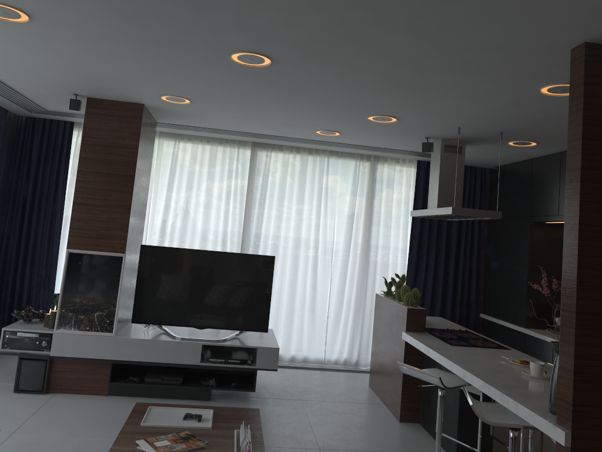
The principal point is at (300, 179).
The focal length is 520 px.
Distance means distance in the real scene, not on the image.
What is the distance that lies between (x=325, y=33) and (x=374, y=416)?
3.40 metres

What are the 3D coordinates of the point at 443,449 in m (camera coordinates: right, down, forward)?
(1.08, 2.04, 3.94)

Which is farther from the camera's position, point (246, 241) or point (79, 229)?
point (246, 241)

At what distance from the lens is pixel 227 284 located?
15.7 ft

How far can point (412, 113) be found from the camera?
4.16 meters

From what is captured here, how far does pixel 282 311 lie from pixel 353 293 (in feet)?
2.87

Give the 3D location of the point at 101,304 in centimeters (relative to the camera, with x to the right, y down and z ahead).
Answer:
(-171, 107, 446)

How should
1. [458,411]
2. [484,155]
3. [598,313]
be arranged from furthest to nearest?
[484,155] > [458,411] > [598,313]

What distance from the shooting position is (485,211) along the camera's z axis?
4.40 metres

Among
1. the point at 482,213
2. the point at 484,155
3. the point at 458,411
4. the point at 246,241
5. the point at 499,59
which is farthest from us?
the point at 246,241

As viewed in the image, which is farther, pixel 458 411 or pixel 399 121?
pixel 399 121

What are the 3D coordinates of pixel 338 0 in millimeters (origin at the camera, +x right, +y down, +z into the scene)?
(167, -788, 2293)

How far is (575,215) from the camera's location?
7.93 ft

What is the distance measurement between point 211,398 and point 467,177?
3.97 metres

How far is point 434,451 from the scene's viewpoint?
3.88 meters

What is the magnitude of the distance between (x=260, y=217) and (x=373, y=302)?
1703mm

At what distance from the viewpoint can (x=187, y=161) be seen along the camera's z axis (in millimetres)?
6220

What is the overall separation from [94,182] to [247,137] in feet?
6.09

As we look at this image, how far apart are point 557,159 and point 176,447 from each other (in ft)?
14.1

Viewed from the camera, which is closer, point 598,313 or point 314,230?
point 598,313

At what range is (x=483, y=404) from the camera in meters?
3.03

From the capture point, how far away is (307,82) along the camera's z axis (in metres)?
3.57

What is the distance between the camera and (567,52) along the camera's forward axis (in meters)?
2.63
